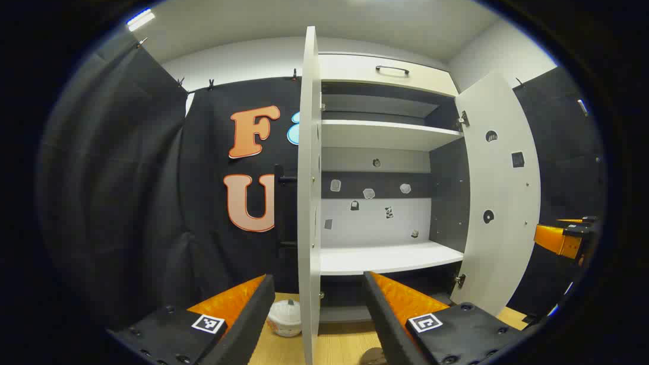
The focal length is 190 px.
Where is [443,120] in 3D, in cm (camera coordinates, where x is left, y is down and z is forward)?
(-45.7, -27.6, 59.1)

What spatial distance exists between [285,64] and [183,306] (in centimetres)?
172.3

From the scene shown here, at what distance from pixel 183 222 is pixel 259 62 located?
4.124 ft

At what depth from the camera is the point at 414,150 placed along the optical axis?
0.714 metres

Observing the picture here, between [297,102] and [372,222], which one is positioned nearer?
[372,222]

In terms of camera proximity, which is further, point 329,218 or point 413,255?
point 329,218

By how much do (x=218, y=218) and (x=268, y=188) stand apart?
308mm

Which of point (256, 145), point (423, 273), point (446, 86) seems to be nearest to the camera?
point (446, 86)

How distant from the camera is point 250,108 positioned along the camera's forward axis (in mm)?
906

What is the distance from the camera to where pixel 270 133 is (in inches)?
34.28

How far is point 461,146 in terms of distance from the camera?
0.501 meters

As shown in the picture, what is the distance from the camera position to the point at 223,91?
92.8cm

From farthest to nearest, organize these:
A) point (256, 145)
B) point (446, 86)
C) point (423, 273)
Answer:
point (256, 145)
point (423, 273)
point (446, 86)

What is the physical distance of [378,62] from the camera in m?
0.510

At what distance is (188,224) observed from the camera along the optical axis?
2.446 feet

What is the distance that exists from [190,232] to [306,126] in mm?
894

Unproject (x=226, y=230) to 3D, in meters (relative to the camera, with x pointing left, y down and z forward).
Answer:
(0.467, 0.258, 0.793)

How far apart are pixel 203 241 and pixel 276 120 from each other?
0.781 m

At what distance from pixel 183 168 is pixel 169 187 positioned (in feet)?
0.520

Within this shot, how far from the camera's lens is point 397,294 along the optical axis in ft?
0.336

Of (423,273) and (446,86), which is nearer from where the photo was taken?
(446,86)

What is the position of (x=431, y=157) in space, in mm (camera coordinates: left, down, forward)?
(-445, -121, 691)

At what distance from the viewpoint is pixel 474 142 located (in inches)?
16.45
